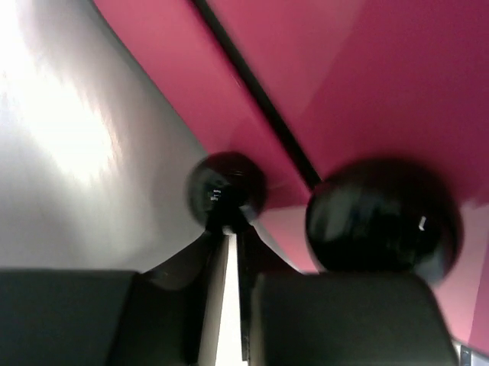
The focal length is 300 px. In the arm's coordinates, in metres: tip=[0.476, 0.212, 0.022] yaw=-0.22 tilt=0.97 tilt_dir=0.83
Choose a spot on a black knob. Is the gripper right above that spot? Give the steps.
Black knob: at (406, 224)
Where the gripper would land: (232, 220)
Gap right in the image ≈ -0.007 m, ignoring height (the point only appears right of the landing spot because of the viewpoint)
Gap up in the image ≈ 0.015 m
Image right, in the arm's axes = (cos(yaw), sin(yaw)) = (cos(-0.22), sin(-0.22)) = (0.976, -0.218)
Image up, in the arm's axes = (-sin(yaw), cos(yaw)) = (0.218, 0.976)
Move = gap right * image right + gap up * image up = -0.007 * (0.976, -0.218) + 0.015 * (0.218, 0.976) = (-0.004, 0.016) m
New position = tip + move = (0.476, 0.212) + (-0.004, 0.016) = (0.472, 0.228) m
Distance to move = sqrt((-0.004)^2 + 0.016^2) = 0.016 m
Lined up (within 0.02 m)? 0.016 < 0.02, so yes
